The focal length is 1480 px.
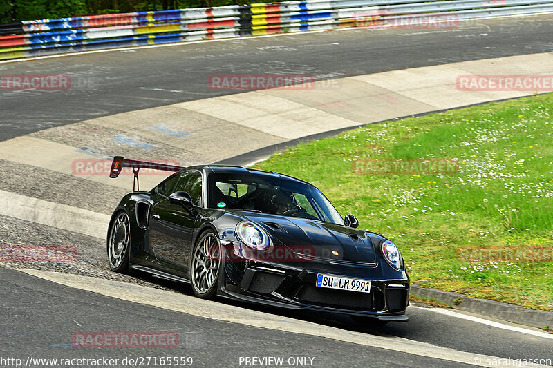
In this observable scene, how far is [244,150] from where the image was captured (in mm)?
32500

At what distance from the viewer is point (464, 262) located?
17.9 m

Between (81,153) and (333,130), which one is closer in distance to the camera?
(81,153)

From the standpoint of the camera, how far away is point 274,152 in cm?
3219

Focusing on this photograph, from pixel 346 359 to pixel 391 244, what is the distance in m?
4.87

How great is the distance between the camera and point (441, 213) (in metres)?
22.4

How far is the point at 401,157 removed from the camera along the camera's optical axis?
28562 mm

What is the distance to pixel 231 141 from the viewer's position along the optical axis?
33437 millimetres

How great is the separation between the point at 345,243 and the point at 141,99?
24665mm

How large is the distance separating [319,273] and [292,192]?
10.7 feet

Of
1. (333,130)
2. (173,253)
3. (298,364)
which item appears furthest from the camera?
(333,130)

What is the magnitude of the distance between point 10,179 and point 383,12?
36040 millimetres

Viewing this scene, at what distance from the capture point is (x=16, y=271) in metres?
13.5

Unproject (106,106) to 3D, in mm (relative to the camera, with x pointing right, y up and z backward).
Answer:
(-4171, 1895, -36281)

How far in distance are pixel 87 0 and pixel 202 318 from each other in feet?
182

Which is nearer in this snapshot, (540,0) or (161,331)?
(161,331)

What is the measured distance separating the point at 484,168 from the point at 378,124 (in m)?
9.37

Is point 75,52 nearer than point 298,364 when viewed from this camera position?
No

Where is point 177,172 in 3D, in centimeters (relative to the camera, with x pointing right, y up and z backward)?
(-113, 13, -1700)

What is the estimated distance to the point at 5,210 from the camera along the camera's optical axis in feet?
68.5

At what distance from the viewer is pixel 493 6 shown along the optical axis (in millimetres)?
63125

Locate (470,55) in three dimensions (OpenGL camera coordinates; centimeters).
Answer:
(657, 436, -5022)

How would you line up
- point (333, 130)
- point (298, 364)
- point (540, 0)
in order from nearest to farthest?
point (298, 364) → point (333, 130) → point (540, 0)
